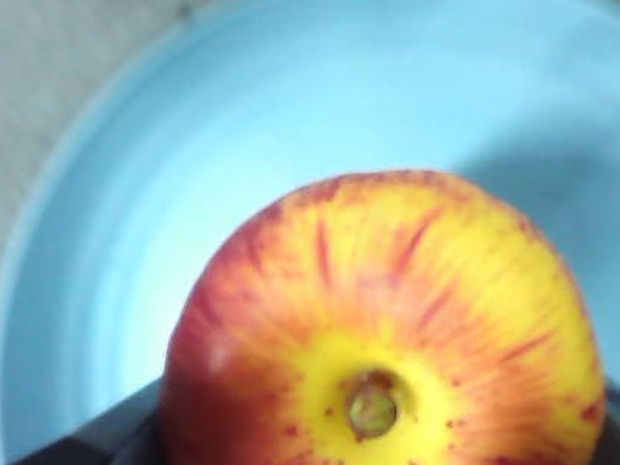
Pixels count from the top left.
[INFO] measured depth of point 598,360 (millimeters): 94
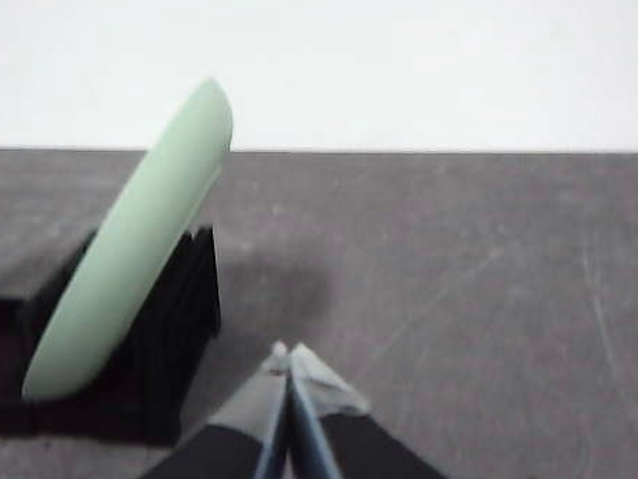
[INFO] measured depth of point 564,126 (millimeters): 770
